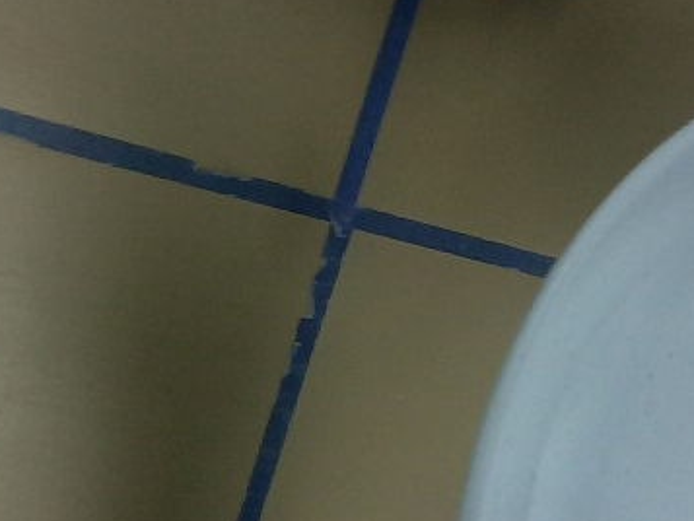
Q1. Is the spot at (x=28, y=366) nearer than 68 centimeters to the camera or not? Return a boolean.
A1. True

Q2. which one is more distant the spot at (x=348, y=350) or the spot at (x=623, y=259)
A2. The spot at (x=348, y=350)

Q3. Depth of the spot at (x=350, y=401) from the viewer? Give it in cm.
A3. 39.6 centimeters

